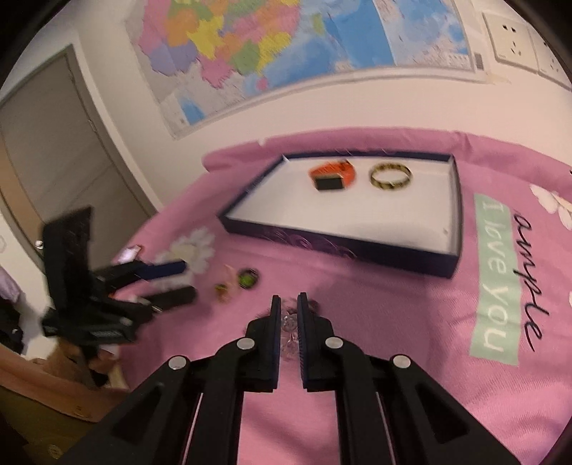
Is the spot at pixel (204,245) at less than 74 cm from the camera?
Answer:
yes
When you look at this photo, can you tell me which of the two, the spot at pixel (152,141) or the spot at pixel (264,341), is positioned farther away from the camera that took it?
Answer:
The spot at pixel (152,141).
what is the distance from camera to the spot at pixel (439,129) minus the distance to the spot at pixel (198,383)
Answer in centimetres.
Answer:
It's 19.5 cm farther away.
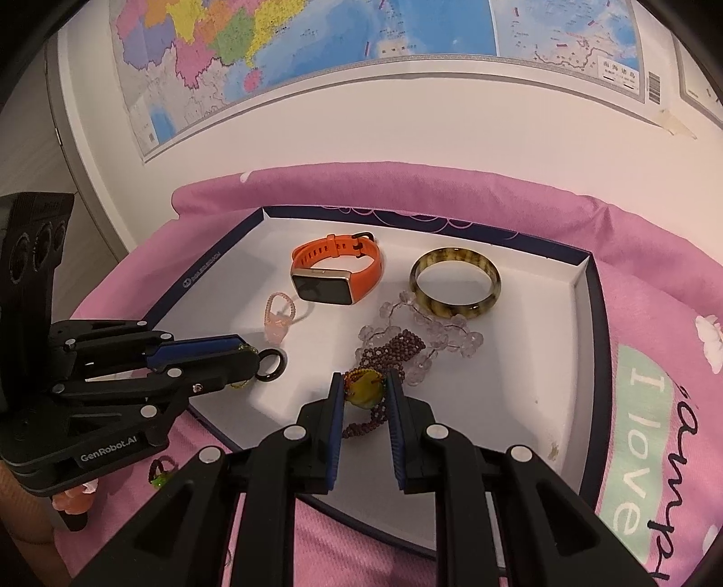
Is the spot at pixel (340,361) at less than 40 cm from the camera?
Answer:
yes
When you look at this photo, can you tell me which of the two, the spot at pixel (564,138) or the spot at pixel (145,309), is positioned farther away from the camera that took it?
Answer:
The spot at pixel (145,309).
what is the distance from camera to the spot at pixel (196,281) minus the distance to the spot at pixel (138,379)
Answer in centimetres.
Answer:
It's 12.6 cm farther away.
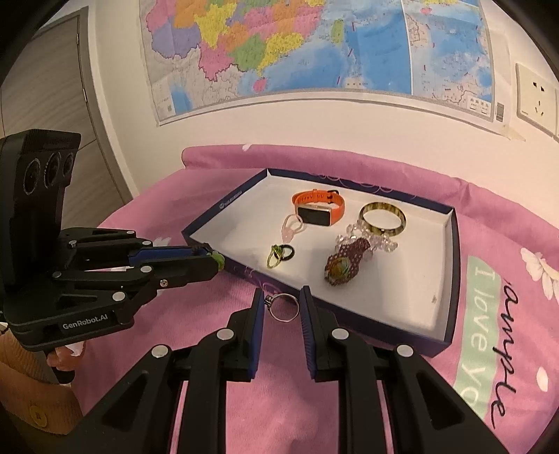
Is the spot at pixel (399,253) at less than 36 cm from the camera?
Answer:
yes
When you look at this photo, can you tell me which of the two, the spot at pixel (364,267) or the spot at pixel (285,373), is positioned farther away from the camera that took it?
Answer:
The spot at pixel (364,267).
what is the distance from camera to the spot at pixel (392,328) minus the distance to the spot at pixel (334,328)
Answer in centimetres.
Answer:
It's 4.0 cm farther away.
